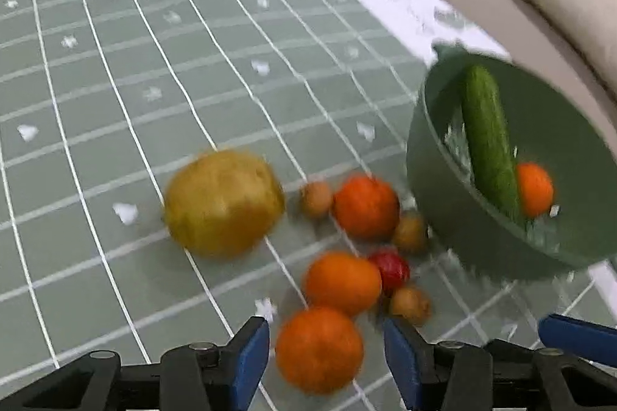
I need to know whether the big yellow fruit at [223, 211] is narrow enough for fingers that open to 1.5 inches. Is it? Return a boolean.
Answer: False
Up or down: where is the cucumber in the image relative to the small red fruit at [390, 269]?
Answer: up
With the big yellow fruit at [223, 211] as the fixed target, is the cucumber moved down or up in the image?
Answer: down
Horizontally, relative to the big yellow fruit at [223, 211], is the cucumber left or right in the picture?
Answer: right
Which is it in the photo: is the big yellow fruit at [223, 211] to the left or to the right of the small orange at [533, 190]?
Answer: left
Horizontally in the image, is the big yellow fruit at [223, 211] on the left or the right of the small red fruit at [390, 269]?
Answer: left
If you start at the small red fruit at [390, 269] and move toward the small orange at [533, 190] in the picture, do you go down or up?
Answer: up
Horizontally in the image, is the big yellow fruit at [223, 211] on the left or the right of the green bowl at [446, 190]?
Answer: left
